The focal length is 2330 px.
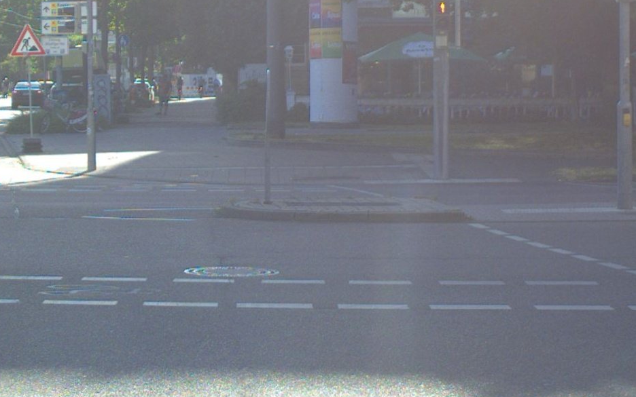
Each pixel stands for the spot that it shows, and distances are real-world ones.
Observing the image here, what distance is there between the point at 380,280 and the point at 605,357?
480cm

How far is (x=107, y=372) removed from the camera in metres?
12.7

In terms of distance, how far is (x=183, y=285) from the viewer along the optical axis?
18.0 metres

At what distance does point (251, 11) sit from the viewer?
72449mm

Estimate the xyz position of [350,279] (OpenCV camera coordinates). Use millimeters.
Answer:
(258, 641, 18518)

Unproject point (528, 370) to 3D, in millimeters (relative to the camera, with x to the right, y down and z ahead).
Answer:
(1186, 967, 13222)

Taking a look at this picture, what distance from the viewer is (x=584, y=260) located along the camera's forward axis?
20186 mm

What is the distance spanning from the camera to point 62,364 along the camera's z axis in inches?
512

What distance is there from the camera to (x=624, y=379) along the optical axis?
1293 cm

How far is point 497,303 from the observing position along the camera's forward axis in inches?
665

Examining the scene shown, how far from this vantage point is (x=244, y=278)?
60.8ft

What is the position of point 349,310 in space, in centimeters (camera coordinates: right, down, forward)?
(22, 78, 1634)

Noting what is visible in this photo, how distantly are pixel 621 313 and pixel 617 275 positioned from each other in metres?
2.64

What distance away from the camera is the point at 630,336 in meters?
15.0

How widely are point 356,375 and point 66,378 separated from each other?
5.20ft
